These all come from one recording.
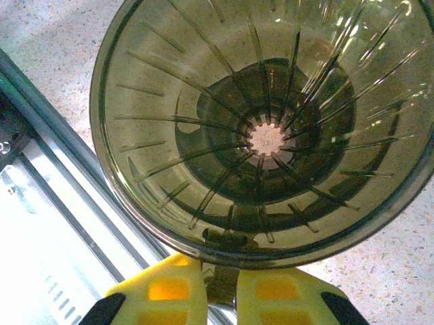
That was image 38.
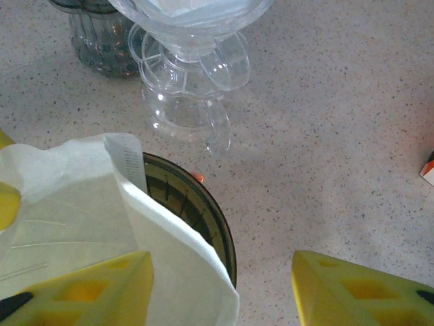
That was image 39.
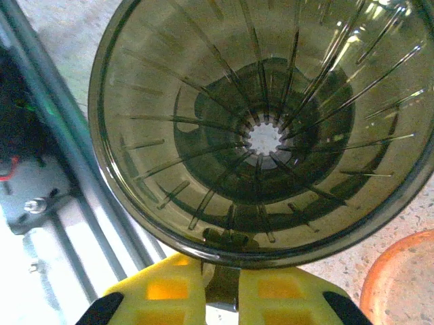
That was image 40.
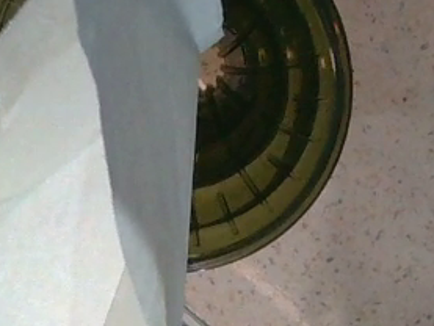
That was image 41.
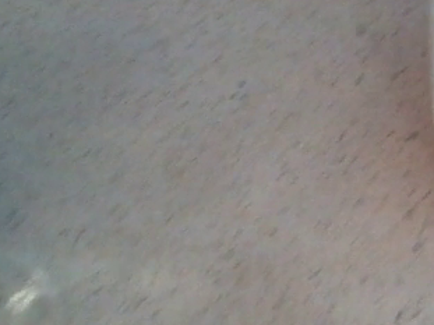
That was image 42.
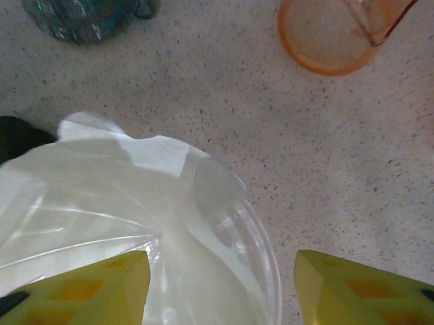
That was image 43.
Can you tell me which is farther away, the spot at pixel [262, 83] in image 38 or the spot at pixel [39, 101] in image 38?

The spot at pixel [39, 101] in image 38

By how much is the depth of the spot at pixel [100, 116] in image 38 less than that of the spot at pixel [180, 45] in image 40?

2.6 cm

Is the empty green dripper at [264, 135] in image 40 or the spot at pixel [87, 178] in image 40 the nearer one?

The empty green dripper at [264, 135] in image 40

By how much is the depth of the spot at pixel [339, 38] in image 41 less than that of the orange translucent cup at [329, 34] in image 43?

10.7 cm

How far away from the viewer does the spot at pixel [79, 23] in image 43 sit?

22.5 cm

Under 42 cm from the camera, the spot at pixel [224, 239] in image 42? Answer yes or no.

Yes

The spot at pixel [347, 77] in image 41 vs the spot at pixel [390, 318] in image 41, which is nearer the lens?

The spot at pixel [347, 77] in image 41

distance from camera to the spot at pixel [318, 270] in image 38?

22.1 cm

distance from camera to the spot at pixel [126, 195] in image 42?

34.3 cm

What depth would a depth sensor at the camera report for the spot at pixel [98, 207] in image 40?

22.0 cm

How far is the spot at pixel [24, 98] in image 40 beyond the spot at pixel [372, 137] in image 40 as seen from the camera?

14.7 cm

